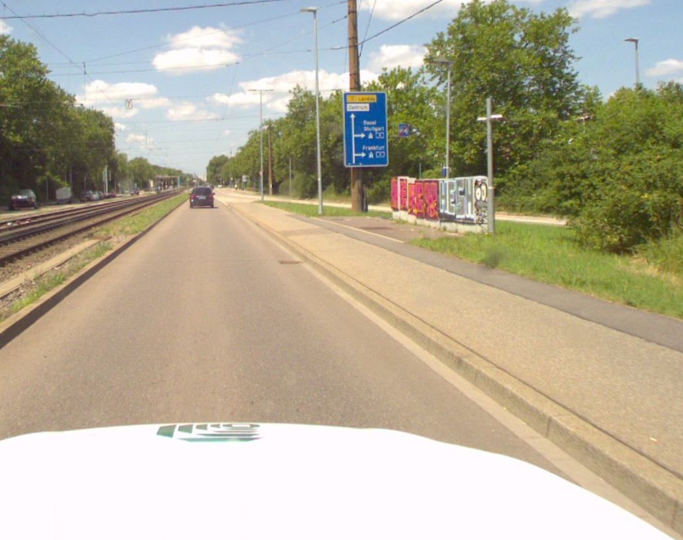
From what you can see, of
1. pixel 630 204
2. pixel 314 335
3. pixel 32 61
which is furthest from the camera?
pixel 32 61

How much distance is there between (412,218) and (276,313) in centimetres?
1348

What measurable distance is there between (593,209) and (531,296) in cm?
605

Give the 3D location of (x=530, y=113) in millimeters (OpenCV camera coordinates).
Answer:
(11065, -9574, 41373)

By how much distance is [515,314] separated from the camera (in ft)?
22.8

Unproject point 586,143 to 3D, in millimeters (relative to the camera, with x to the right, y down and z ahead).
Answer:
(4741, -2585, 13967)

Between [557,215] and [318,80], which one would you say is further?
[318,80]

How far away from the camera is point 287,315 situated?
297 inches

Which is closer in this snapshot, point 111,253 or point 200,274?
point 200,274

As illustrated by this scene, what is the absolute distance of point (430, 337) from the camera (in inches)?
246

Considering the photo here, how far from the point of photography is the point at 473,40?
43.9 metres

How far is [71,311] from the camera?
290 inches

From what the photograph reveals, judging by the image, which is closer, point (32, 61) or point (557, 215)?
point (557, 215)

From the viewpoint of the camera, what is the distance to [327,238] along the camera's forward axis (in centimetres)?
1628

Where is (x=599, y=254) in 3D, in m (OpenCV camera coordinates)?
(4.28, -0.34, 12.37)

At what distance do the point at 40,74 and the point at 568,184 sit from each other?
6408cm

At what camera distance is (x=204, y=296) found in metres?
8.63

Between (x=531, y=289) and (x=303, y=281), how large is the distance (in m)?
3.40

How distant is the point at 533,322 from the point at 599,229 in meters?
7.40

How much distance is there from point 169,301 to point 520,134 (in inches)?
1474

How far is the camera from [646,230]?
520 inches

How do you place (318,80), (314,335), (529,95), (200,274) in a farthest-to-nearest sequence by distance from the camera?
(529,95), (318,80), (200,274), (314,335)

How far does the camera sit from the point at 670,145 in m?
13.8
